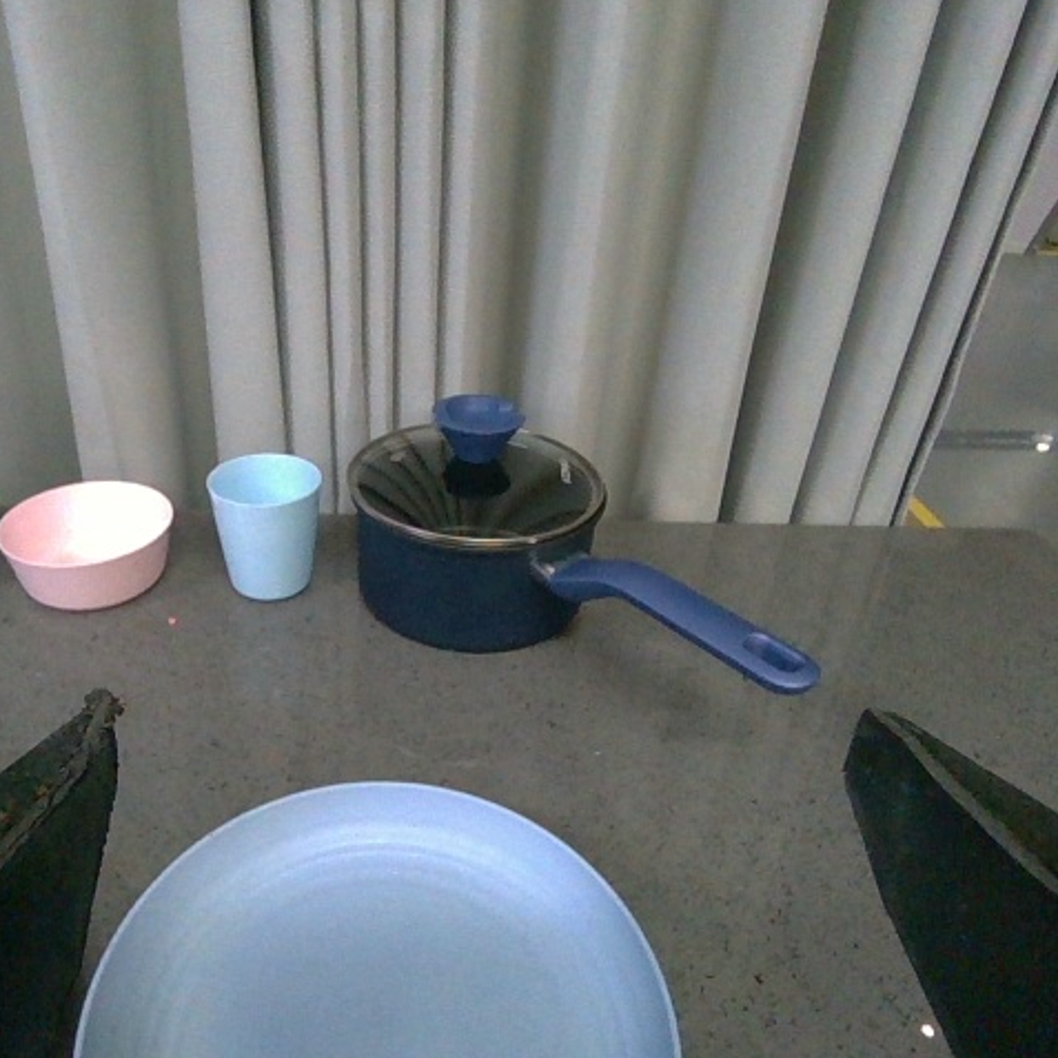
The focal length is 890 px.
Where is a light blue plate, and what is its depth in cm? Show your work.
Position in the image: (378, 934)
Opposite edges: (125, 919), (635, 919)
Apparent span = 635 − 125 = 510 px
Real span ≈ 21.4 cm
Depth = focal length × real span ÷ apparent span = 890 × 21.4 ÷ 510 = 37.3 cm
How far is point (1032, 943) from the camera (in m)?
0.07
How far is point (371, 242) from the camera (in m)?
0.61
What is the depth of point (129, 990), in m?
0.35
